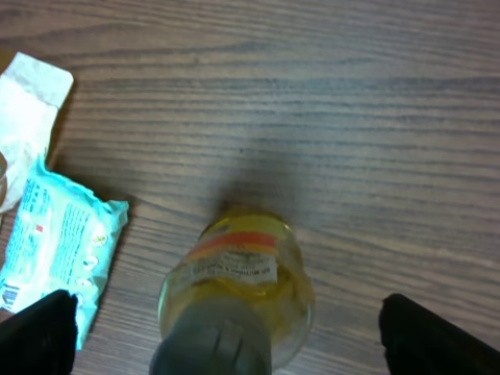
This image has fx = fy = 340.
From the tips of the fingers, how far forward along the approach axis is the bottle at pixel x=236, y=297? Roughly 0.5 cm.
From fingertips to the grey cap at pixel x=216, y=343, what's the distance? Roughly 1.6 cm.
